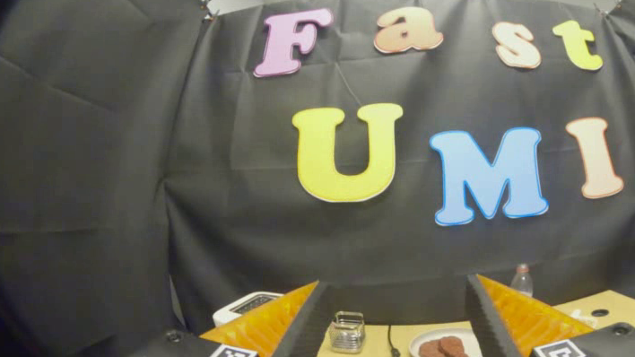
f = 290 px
Measured from the camera, the closer of point 469,343 and point 363,48 is point 469,343.
Point 287,18 sits 1052 millimetres from the camera.
Looking through the camera, point 191,266 is about 976 millimetres away.
The camera is separated from point 318,261 by 863 millimetres.
The distance of point 469,343 from point 287,18 is about 1458 millimetres.
Measured in 3D, the distance from point 318,261 to point 191,266 is 514 millimetres.
Looking through the camera, point 536,238 is about 652 millimetres away.
